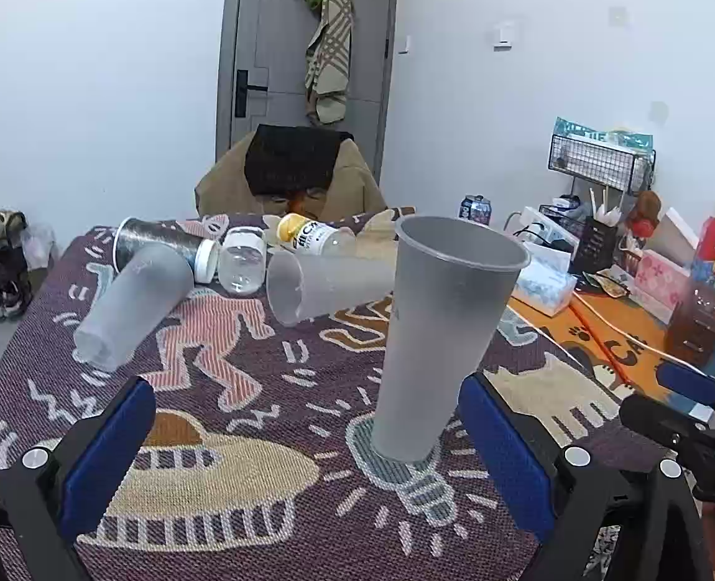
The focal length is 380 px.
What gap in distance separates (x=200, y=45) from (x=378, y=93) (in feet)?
3.14

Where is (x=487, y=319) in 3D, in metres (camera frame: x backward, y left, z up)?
(-0.217, -0.077, -0.017)

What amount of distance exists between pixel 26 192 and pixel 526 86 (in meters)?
2.20

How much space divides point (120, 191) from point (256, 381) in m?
1.67

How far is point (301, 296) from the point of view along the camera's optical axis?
0.41 metres

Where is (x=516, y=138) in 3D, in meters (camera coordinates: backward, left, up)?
(-1.174, -0.566, 0.511)

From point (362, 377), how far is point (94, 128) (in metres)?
1.74

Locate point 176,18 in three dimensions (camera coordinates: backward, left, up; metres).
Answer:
(-1.269, 0.783, 1.242)

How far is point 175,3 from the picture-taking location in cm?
122.7

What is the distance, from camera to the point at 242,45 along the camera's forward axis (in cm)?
146.6

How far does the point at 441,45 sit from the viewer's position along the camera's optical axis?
1413 millimetres

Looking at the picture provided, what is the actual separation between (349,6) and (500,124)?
96.3 centimetres

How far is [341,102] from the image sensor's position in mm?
1678

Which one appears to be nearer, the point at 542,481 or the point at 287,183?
the point at 542,481

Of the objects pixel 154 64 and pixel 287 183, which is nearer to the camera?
pixel 287 183

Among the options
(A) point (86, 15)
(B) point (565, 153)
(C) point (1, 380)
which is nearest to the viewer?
(C) point (1, 380)

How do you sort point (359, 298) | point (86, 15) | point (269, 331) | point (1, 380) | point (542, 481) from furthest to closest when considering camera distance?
1. point (86, 15)
2. point (359, 298)
3. point (269, 331)
4. point (1, 380)
5. point (542, 481)

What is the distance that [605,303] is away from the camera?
64.1 centimetres

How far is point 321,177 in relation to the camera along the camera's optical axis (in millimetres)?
1106

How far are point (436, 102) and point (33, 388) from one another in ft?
5.62

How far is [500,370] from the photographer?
418 mm

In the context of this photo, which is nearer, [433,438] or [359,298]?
[433,438]

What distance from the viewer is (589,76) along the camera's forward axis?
2.774 feet
